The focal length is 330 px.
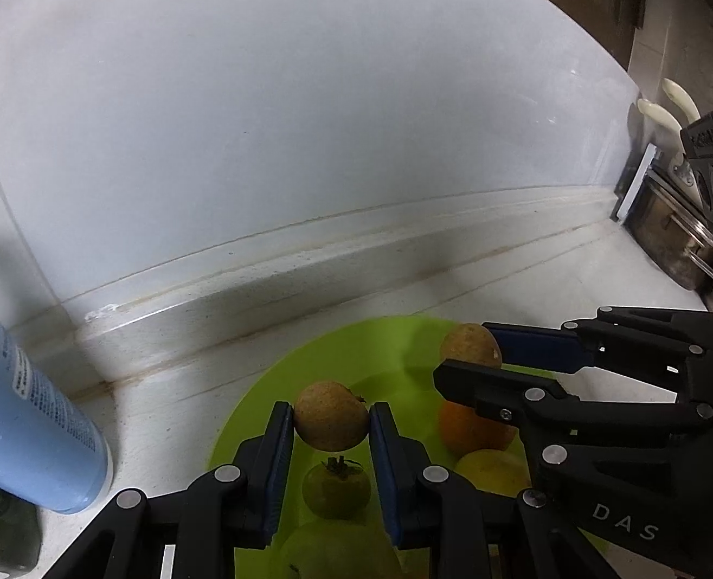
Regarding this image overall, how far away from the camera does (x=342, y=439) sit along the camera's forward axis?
10.5 cm

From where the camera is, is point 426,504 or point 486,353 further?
point 486,353

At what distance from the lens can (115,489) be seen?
0.387 ft

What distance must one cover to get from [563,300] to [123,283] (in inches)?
13.53

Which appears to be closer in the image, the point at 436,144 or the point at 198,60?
the point at 198,60

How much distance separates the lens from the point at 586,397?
196mm

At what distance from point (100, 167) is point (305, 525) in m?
0.169

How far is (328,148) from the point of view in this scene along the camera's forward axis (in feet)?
0.549

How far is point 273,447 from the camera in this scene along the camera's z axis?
0.275 ft

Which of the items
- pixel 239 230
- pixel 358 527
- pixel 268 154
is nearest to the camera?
pixel 358 527

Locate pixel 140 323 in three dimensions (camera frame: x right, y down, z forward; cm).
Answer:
(-11.7, 1.6, 15.4)

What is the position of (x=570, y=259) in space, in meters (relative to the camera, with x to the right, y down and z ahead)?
(0.248, -0.041, 0.328)

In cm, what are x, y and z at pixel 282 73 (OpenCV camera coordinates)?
(-3.1, -10.0, 12.6)

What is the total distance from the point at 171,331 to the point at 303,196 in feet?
0.353

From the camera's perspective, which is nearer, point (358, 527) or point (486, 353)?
point (358, 527)

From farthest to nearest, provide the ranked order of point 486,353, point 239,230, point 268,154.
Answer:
1. point 239,230
2. point 268,154
3. point 486,353

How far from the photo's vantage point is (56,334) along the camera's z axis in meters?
0.130

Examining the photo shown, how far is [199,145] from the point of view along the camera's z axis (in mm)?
129

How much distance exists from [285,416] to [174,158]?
12.0cm

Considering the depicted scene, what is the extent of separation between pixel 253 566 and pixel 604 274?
1.430ft

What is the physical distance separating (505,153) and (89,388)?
1.149ft

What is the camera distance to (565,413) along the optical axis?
7.8 cm

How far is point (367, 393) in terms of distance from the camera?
0.573 feet
